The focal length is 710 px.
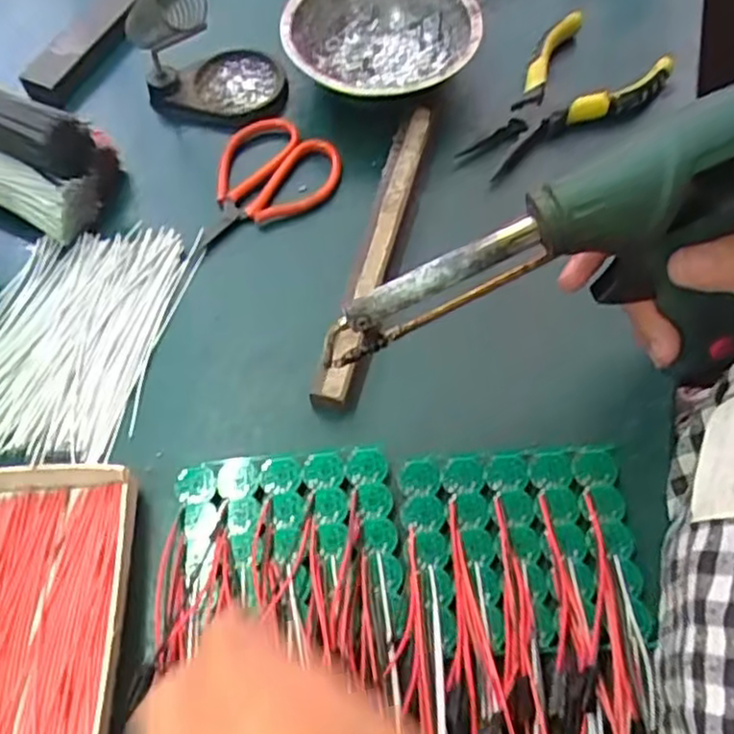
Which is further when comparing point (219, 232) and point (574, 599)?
point (219, 232)

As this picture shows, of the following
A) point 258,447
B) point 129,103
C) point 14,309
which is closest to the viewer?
point 258,447

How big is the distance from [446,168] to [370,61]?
8.5 centimetres

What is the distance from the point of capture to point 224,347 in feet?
1.358

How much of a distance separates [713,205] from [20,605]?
1.144ft

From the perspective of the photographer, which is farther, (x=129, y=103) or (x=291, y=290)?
(x=129, y=103)

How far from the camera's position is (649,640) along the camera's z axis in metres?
0.322

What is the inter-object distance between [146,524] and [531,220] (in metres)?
0.238

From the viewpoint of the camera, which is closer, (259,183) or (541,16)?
(259,183)

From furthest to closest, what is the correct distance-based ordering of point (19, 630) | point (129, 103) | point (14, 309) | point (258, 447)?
point (129, 103)
point (14, 309)
point (258, 447)
point (19, 630)

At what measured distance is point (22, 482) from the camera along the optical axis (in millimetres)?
358

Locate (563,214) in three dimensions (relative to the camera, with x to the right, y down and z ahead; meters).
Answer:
(0.073, -0.057, 0.274)

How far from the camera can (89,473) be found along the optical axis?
352 mm

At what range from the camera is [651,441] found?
371 mm

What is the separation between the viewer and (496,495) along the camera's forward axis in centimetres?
35.5

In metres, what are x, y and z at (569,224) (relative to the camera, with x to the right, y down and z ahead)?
(0.076, -0.053, 0.276)

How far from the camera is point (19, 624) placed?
12.82 inches

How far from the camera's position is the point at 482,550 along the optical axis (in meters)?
0.343

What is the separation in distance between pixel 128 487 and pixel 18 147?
0.707 feet

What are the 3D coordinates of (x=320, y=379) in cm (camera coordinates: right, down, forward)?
(-2.5, 0.7, 37.5)

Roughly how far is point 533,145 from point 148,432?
0.958ft

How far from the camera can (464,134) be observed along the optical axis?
1.557ft

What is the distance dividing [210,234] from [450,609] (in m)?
0.258
